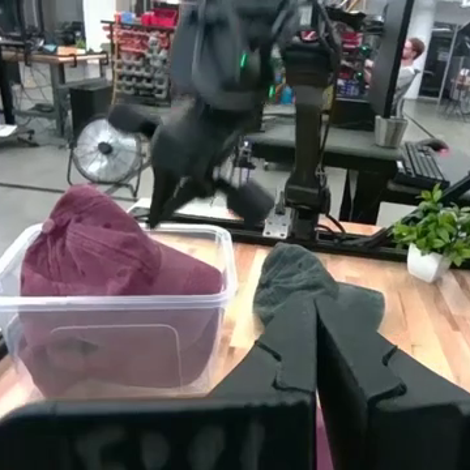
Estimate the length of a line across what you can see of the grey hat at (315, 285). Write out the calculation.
True size ≈ 18.2 cm
Endpoints: (258, 283), (369, 288)
Apparent size = √((369 - 258)² + (288 - 283)²) = 111 px
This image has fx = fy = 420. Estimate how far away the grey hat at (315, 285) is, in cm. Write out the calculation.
Depth = focal length · true size / apparent size = 420 · 18.2 / 111 = 68.9 cm
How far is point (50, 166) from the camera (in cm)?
311.3
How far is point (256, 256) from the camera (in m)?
0.814
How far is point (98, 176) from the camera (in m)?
2.879
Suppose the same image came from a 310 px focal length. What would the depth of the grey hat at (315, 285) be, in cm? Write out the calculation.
Depth = focal length · true size / apparent size = 310 · 18.2 / 111 = 50.8 cm
